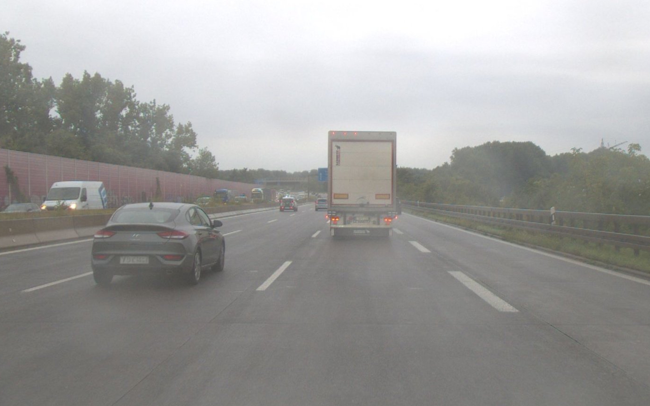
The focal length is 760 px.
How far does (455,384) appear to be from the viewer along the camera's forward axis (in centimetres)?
633

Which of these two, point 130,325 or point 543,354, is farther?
point 130,325

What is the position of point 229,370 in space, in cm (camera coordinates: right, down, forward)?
(-87, 145, 695)

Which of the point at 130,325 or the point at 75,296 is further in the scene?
the point at 75,296

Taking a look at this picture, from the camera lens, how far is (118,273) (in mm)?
11375

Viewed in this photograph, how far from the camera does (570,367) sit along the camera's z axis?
22.7 ft

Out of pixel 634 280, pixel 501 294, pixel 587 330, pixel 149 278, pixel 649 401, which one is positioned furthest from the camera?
pixel 634 280

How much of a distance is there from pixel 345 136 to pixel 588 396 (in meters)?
22.1

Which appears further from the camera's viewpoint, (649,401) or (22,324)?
(22,324)

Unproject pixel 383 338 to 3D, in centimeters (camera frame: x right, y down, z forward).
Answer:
(66, 145, 852)

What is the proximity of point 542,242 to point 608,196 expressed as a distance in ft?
37.1

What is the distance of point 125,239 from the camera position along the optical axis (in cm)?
1152

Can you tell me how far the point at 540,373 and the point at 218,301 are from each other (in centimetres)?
600

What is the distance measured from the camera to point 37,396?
19.9 feet

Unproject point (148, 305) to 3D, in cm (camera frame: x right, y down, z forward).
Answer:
(-258, 143, 1130)

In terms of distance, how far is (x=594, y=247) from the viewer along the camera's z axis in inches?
796

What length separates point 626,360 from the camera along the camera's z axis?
23.7ft

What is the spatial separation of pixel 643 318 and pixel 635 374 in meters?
3.53

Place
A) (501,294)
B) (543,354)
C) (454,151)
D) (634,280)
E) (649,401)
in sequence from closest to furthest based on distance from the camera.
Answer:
1. (649,401)
2. (543,354)
3. (501,294)
4. (634,280)
5. (454,151)

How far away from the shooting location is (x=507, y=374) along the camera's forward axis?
667 cm

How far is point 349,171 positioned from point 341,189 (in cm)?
67

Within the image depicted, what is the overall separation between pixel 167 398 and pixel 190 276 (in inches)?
261

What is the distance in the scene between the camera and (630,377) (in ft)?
21.4
